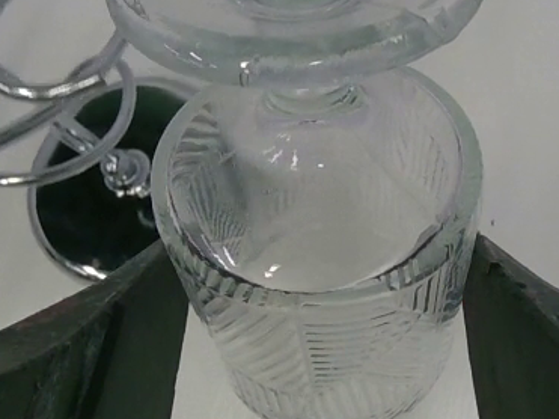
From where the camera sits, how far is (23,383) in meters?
0.071

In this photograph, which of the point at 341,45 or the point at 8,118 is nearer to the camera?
the point at 341,45

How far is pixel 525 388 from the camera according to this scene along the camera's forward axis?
0.313ft

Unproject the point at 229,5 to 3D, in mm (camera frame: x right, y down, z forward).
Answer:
(-9, -37, 105)

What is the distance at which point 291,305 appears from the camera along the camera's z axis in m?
0.109

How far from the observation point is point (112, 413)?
9.5 centimetres

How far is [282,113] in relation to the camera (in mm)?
140

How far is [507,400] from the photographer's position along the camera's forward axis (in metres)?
0.105

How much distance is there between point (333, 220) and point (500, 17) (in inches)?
11.93

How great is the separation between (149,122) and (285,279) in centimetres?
27.7

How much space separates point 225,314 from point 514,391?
0.057 meters

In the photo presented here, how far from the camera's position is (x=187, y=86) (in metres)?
0.414

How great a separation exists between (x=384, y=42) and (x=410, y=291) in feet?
0.157

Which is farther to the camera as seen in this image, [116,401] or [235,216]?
[235,216]

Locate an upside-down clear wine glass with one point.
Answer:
[315,255]

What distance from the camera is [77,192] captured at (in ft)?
1.316

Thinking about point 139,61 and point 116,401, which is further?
point 139,61

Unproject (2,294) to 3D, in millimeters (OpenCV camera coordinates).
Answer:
(-178, 54, 407)
